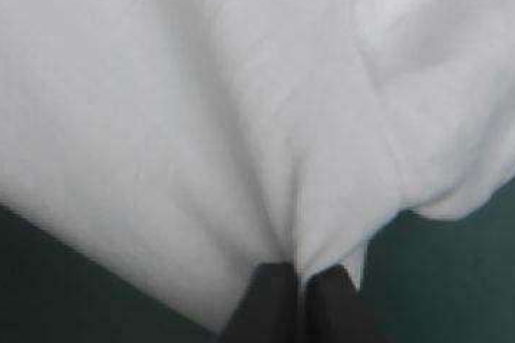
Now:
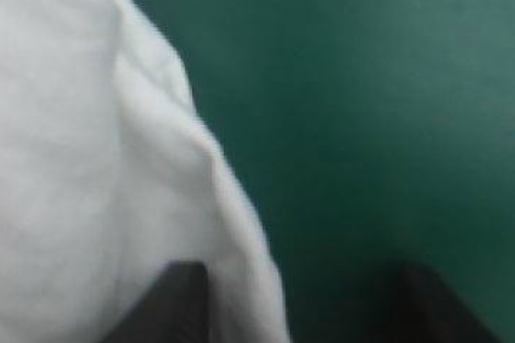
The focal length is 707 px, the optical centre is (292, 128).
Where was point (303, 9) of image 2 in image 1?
[449, 294]
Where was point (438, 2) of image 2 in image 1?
out of view
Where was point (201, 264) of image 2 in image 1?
on the gripper
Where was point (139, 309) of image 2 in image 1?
on the gripper
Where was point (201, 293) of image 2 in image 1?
on the gripper
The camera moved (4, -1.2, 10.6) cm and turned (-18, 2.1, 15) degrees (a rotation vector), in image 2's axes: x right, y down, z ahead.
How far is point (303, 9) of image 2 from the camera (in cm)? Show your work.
In image 1: (449, 294)
Lens distortion: small
Without the rotation = (449, 294) rotated by (18, -2.1, -15) degrees = (428, 29)
Disparity in x = 428 - 303 = 125 px
Pixels from centre = 428 - 292 = 136 px
Depth = (focal length × move right - pixels from centre × move ahead) / disparity = (707 × 4 - 136 × 10.6) / 125 = (2828 - 1441.6) / 125 = 1386.4 / 125 = 11.1 cm
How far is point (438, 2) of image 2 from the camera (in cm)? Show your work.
In image 1: out of view, so can't triangulate
Depth by eye ≈ 11.3 cm
